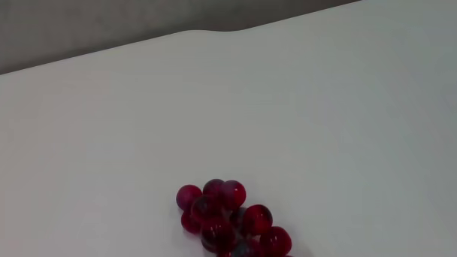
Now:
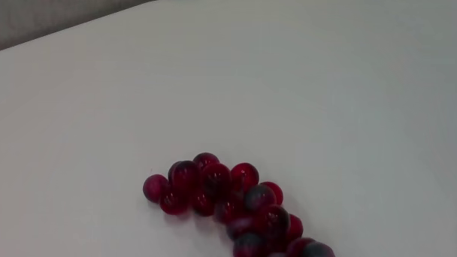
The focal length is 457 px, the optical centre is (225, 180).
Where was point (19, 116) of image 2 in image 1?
[51, 130]
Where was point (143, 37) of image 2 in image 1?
[175, 64]
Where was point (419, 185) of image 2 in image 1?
[441, 231]
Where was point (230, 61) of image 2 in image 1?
[259, 94]
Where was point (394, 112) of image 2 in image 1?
[418, 156]
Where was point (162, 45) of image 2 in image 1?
[193, 73]
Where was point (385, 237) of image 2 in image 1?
out of view
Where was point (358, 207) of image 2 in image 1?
[380, 248]
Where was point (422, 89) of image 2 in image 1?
[446, 137]
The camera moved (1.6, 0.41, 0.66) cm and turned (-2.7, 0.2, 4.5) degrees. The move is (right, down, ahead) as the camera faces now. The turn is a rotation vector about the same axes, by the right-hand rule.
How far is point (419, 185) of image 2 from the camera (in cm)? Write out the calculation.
Match in image 1: (441, 231)
Lens distortion: small
With the camera's turn undone = (441, 231) rotated by (2.7, -0.2, -4.5) degrees = (441, 192)
Disparity in x = 441 - 419 = 22 px
Pixels from centre = 441 - 225 = 216 px
Depth = (focal length * move right - pixels from centre * move ahead) / disparity = (457 * 1.6 - 216 * 0.66) / 22 = (731.2 - 142.56) / 22 = 588.64 / 22 = 26.8 cm
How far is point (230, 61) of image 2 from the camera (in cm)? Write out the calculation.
Match in image 1: (259, 94)
Lens distortion: small
With the camera's turn undone = (259, 94) rotated by (2.7, -0.2, -4.5) degrees = (250, 69)
Disparity in x = 250 - 230 = 20 px
Pixels from centre = 250 - 225 = 25 px
Depth = (focal length * move right - pixels from centre * move ahead) / disparity = (457 * 1.6 - 25 * 0.66) / 20 = (731.2 - 16.5) / 20 = 714.7 / 20 = 35.7 cm
